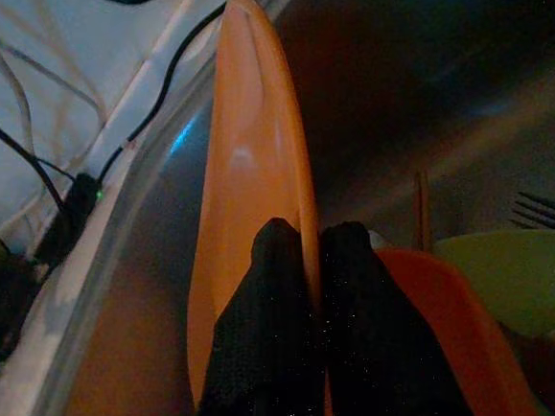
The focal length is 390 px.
the point at column 42, row 290 distance from lens (metres) ... 0.489
straight-line distance the fork located at column 544, row 210 to the point at column 139, row 102 (metres) ... 0.376
camera depth of the fork located at column 544, row 210 (metres) ... 0.222
distance from camera to the point at column 497, row 30 (metres) ... 0.252
the point at column 487, row 155 ↔ the point at column 497, row 30 distance (metres) ... 0.084
closest between the point at column 544, row 363 and the point at column 489, row 98 ... point at column 544, row 363
the point at column 139, row 102 depth value (metres) ... 0.410
the point at column 512, row 69 distance from viewpoint (metres) ... 0.267
